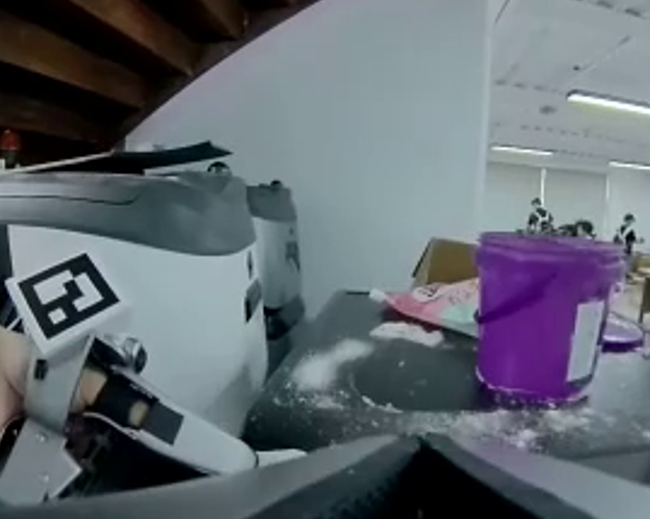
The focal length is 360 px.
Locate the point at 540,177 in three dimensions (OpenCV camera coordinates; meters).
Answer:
(3.005, -1.199, 4.496)

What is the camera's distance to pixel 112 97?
58.57 inches

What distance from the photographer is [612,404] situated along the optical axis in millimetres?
282

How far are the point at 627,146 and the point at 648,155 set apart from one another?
0.379 meters

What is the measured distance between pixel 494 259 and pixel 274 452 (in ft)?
0.852

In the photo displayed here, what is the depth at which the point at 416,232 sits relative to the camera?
1657mm

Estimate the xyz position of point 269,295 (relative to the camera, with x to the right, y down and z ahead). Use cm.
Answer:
(-19.1, 12.3, 127.1)

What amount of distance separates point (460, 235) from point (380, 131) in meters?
0.617

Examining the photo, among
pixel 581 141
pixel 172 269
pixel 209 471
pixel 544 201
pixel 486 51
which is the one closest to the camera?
pixel 209 471

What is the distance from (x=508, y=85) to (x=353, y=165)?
3202mm

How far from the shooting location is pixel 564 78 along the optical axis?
3087 mm

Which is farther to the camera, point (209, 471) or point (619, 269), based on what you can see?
point (619, 269)

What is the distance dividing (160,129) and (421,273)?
1.420 metres

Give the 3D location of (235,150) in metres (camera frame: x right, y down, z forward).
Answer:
(-0.427, -0.500, 1.701)

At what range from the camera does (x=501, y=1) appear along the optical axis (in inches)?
70.30

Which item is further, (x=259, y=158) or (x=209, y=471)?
(x=259, y=158)

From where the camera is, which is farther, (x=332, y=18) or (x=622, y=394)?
(x=332, y=18)

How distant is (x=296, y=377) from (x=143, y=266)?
23.8 cm

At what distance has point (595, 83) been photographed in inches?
116.56

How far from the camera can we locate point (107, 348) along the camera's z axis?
0.701ft

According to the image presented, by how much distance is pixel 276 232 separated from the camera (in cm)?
128.7

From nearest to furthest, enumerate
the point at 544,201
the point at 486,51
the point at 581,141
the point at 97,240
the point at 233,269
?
the point at 97,240
the point at 233,269
the point at 486,51
the point at 581,141
the point at 544,201

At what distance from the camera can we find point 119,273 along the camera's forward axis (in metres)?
0.444
